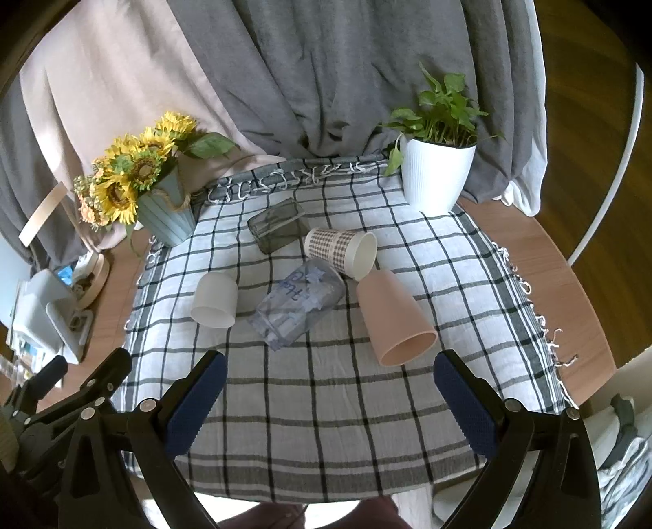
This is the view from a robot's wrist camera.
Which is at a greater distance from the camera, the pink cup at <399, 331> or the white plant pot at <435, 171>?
white plant pot
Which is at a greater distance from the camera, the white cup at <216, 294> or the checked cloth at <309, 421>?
white cup
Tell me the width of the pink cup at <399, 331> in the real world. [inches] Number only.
2.6
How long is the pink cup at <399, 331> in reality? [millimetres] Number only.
120
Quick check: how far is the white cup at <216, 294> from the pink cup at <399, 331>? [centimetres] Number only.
23.8
